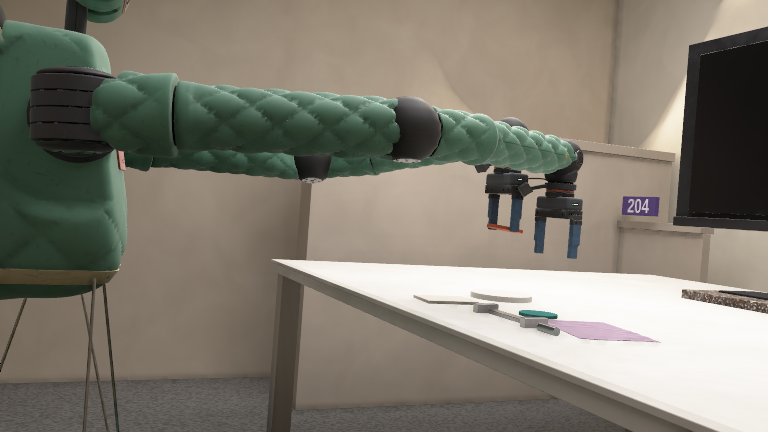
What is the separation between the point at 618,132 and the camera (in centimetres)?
455.7

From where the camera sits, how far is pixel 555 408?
11.801ft

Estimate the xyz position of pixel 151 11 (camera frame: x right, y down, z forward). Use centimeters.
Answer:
(-116.1, -102.1, 350.5)

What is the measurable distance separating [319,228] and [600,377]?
2354 mm

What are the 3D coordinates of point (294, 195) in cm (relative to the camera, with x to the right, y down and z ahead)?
(-48.8, -11.2, 382.5)

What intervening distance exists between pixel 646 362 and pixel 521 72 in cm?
347.6

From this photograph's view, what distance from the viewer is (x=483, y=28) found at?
4.245 m

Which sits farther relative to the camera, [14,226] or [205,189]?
[205,189]

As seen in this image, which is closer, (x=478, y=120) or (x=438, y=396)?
(x=478, y=120)

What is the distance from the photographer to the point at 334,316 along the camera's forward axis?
10.769 ft

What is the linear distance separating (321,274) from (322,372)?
1273 millimetres

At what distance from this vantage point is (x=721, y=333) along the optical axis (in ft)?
4.885

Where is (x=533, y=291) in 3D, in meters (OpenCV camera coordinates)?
(0.444, 0.224, 2.086)

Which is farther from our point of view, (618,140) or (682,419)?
(618,140)

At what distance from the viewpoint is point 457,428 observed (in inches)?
123.47

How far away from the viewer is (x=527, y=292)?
204.4 cm

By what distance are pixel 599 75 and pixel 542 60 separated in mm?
453

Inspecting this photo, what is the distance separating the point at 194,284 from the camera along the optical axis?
3.635m

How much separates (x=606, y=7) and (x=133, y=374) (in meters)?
3.634

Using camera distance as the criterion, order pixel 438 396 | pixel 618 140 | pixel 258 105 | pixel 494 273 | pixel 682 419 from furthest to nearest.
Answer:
1. pixel 618 140
2. pixel 438 396
3. pixel 494 273
4. pixel 258 105
5. pixel 682 419

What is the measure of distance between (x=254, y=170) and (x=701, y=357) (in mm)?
1050

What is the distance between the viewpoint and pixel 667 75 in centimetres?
419.9

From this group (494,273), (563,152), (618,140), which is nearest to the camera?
(563,152)
